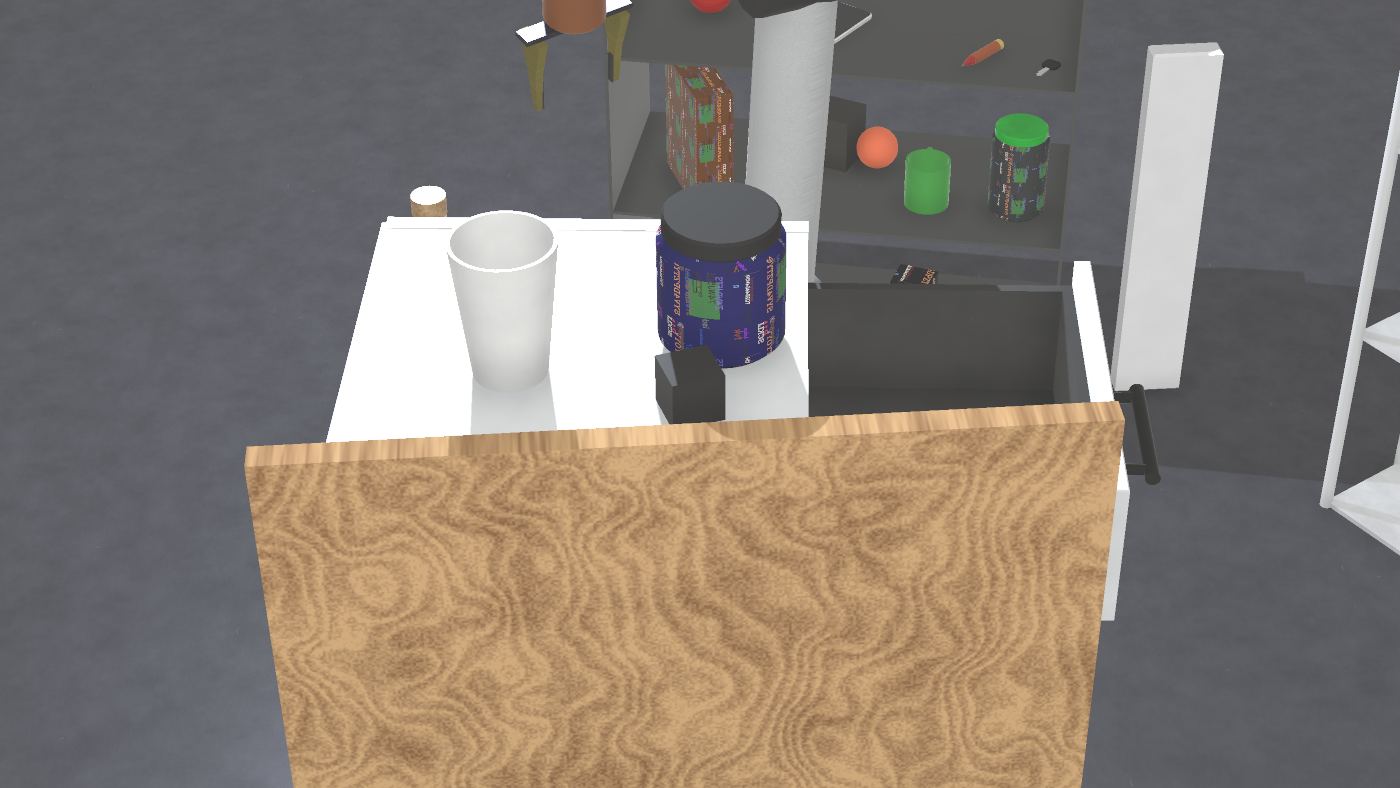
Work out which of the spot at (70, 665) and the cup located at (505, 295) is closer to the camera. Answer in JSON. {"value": "cup located at (505, 295)"}
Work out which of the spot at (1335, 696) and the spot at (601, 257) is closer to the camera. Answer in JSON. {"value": "spot at (601, 257)"}
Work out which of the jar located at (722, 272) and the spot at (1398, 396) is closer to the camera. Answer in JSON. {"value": "jar located at (722, 272)"}
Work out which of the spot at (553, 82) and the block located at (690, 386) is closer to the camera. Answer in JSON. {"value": "block located at (690, 386)"}
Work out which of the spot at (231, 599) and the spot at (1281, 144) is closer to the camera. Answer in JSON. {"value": "spot at (231, 599)"}
